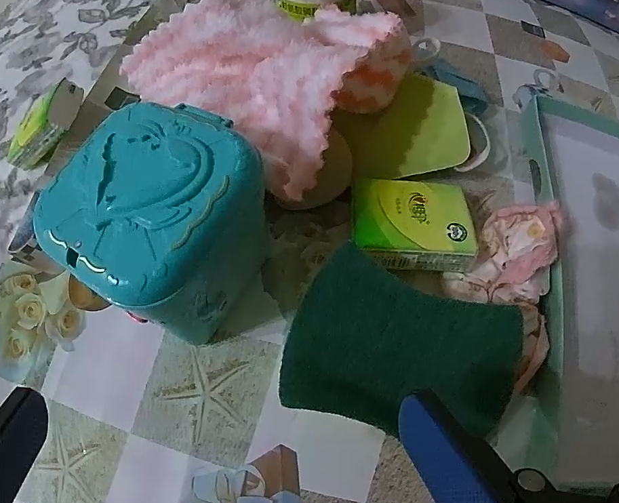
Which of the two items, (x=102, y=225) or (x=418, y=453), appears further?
(x=102, y=225)

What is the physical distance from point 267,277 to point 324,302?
0.192 ft

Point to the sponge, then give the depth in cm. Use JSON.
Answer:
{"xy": [399, 350], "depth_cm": 16.0}

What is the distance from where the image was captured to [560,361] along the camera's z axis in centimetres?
16.8

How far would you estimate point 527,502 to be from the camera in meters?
0.063

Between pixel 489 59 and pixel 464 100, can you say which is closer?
pixel 464 100

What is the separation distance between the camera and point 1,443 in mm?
65

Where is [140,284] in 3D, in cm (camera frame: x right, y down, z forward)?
(-5.4, 1.1, 12.7)

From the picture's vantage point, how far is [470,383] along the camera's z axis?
151mm

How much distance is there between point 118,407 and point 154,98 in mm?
170

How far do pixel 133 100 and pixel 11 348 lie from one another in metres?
0.195

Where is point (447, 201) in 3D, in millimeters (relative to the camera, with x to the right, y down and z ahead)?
(73, -26, 208)

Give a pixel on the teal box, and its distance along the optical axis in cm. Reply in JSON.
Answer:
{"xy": [155, 221], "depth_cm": 13.4}

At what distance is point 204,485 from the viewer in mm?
170

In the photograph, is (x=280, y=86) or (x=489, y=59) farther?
(x=489, y=59)

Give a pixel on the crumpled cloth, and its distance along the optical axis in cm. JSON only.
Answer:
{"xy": [518, 248], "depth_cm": 19.9}

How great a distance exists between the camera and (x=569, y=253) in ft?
0.718

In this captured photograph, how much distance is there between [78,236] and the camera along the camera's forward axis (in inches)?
5.24

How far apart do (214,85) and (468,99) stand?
0.156 metres

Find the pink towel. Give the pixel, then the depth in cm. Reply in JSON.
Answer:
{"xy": [243, 78], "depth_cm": 21.2}

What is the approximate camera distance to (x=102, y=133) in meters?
0.154

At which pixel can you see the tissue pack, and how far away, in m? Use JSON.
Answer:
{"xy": [416, 224], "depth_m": 0.200}
